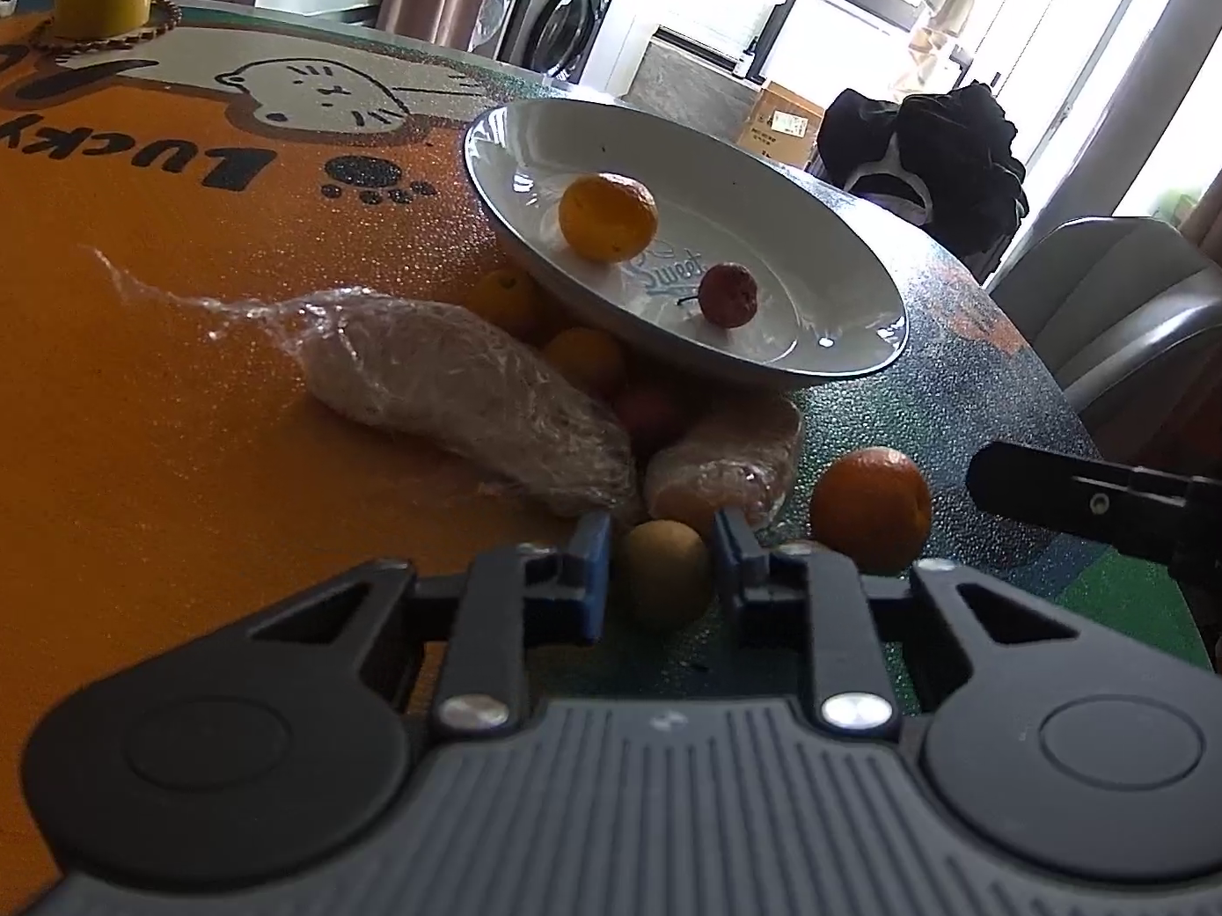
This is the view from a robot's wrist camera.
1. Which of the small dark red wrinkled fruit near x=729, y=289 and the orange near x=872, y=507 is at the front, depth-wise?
orange
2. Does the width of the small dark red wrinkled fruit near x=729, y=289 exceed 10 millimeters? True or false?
true
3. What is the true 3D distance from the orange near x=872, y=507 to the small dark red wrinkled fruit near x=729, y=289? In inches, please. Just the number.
4.3
